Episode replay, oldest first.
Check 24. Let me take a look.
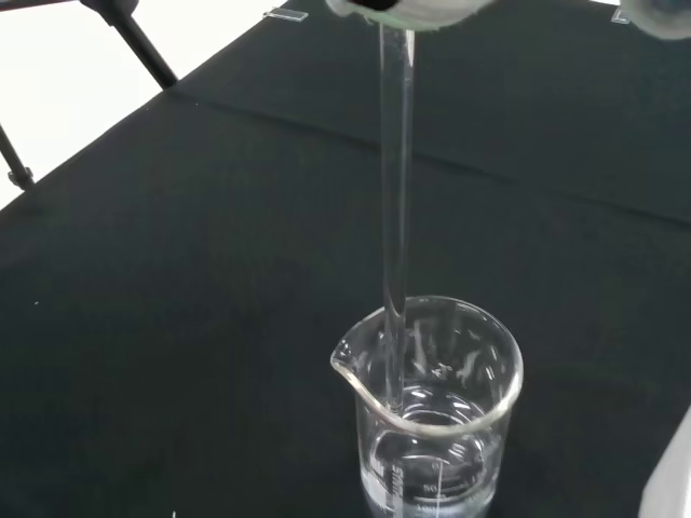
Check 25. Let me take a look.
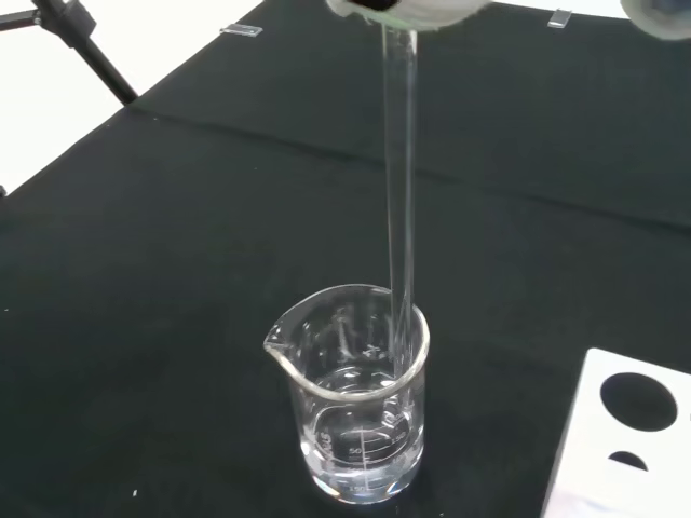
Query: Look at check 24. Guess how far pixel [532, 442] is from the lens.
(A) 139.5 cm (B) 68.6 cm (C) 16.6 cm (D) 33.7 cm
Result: D
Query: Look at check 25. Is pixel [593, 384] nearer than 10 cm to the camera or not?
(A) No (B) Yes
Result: A
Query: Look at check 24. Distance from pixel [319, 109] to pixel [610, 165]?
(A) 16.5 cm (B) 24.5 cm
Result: B
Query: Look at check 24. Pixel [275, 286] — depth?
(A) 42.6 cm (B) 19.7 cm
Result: A
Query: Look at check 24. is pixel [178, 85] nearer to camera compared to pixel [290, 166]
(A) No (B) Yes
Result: A
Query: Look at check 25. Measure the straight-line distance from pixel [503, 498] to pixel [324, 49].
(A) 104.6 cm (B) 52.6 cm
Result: B
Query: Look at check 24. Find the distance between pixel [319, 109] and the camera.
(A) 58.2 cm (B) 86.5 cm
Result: A
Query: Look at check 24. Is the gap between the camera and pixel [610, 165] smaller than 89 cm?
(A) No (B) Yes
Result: B
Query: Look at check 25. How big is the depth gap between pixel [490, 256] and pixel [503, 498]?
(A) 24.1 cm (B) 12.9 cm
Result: B
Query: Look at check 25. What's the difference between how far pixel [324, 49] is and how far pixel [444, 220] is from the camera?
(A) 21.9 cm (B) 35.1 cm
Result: A
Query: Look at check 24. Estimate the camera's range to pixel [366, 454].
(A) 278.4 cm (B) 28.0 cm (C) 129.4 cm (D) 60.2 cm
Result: B
